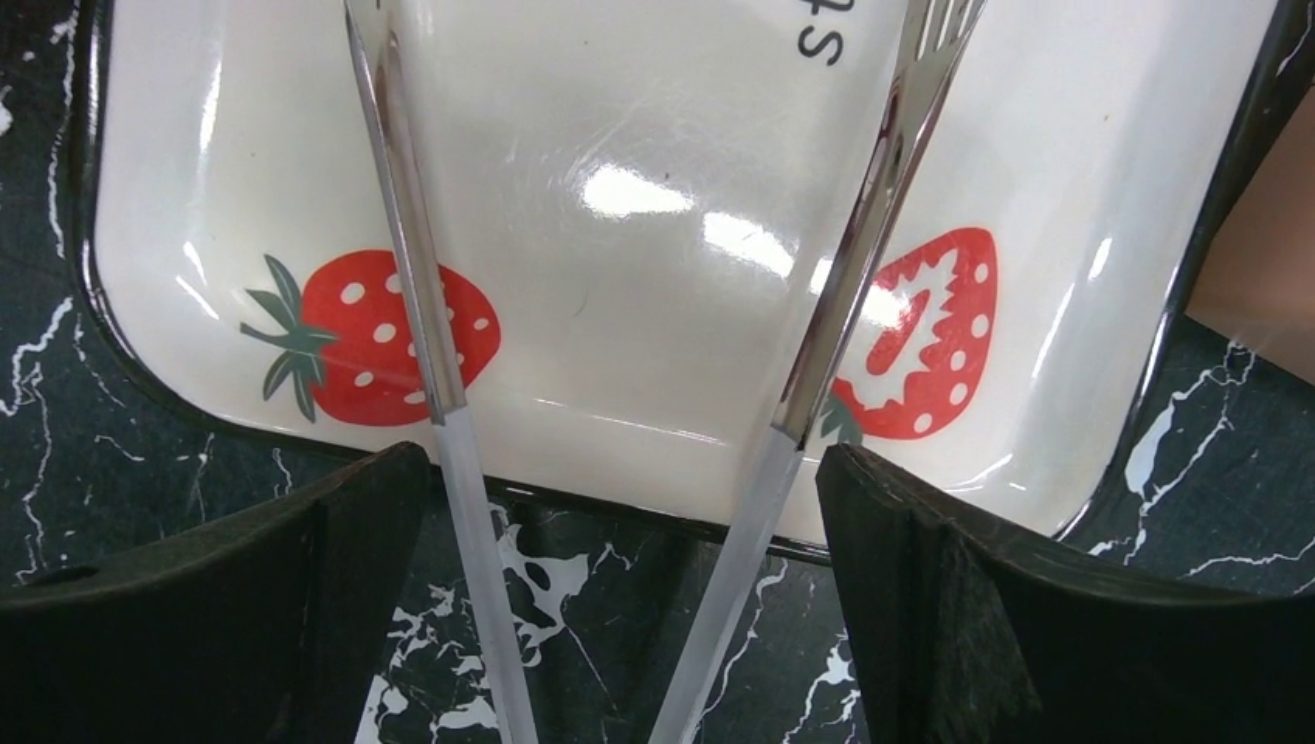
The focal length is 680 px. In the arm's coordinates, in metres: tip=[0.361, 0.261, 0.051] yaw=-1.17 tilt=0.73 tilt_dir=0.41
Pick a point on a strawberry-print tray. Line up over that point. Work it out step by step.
Strawberry-print tray: at (645, 185)
Spot straight below the gripper: (625, 425)
Error right in the image ≈ 0.006 m
Error up in the image ≈ 0.063 m
Image right, in the arm's axes = (cos(yaw), sin(yaw)) = (cos(-1.17), sin(-1.17)) = (0.390, -0.921)
Image up, in the arm's axes = (-sin(yaw), cos(yaw)) = (0.921, 0.390)
Move = error right * image right + error up * image up = 0.006 * (0.390, -0.921) + 0.063 * (0.921, 0.390) = (0.060, 0.019) m
Goal = tip + move = (0.361, 0.261) + (0.060, 0.019) = (0.421, 0.280) m
Distance to move = sqrt(0.060^2 + 0.019^2) = 0.063 m
Already lined up (within 0.02 m)? 0.063 >= 0.02, so no
